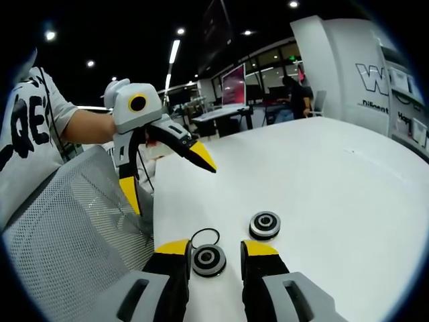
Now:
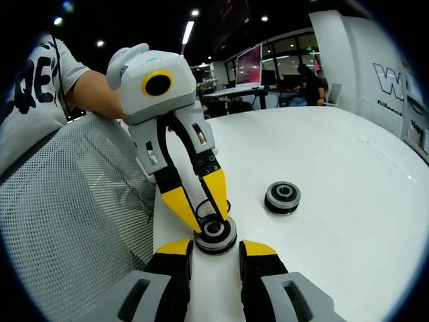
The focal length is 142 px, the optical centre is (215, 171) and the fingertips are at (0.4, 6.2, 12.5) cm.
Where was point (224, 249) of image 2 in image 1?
[216, 273]
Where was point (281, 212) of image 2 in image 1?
[265, 239]
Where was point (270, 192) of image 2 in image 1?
[253, 223]
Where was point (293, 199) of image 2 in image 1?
[274, 227]
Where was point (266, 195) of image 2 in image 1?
[250, 225]
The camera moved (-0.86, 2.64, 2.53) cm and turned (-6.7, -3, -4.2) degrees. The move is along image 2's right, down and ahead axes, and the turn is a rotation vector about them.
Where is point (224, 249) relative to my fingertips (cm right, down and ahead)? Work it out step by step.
Same point in image 1: (216, 273)
Lens distortion: too large to triangulate
Depth by eye ≈ 11.6 cm
Right of the camera ≈ 0.8 cm
Down from the camera ≈ 7.2 cm
Offset = (right, down, depth) − fingertips = (0.8, 7.2, 11.6) − (0.4, 6.2, 12.5) = (0.4, 1.0, -0.9) cm
Would closing now pinch that exact spot? yes
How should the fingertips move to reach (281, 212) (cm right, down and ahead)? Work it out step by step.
Same point in image 1: (265, 239)
Lens distortion: too large to triangulate
Depth by eye ≈ 14.1 cm
Right of the camera ≈ 7.3 cm
Down from the camera ≈ 4.6 cm
Offset = (right, down, depth) − fingertips = (7.3, 4.6, 14.1) − (0.4, 6.2, 12.5) = (6.9, -1.6, 1.6) cm
Would closing now pinch that exact spot? no
